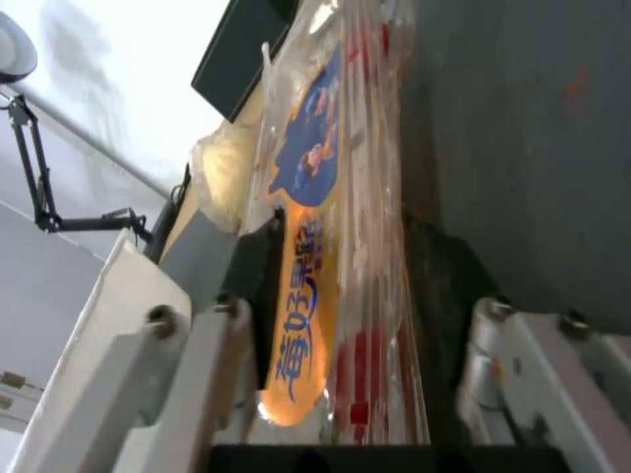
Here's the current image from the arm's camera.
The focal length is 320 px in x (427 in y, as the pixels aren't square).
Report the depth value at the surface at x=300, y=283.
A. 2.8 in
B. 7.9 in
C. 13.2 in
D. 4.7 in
D
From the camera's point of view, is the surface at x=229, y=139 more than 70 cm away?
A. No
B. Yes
A
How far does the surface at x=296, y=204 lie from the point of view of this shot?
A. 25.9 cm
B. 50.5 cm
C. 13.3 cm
C
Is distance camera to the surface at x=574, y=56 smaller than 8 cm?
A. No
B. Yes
A
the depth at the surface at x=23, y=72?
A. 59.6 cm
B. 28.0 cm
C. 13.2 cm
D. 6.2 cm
A
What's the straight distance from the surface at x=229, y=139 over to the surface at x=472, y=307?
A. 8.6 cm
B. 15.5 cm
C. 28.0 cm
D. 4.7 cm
C
